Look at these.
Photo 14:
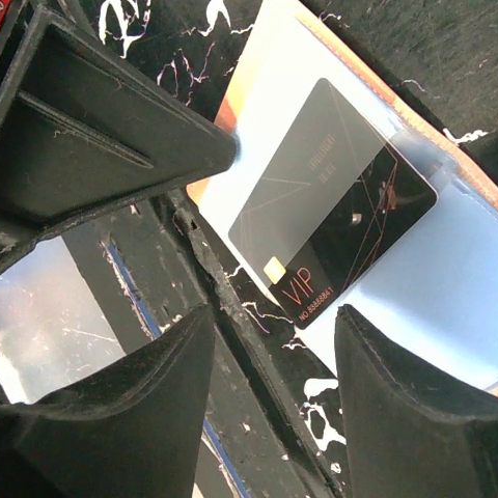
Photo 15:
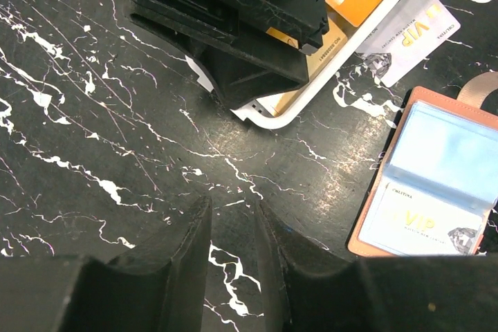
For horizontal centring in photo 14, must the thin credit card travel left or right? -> left
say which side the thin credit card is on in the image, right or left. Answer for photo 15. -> right
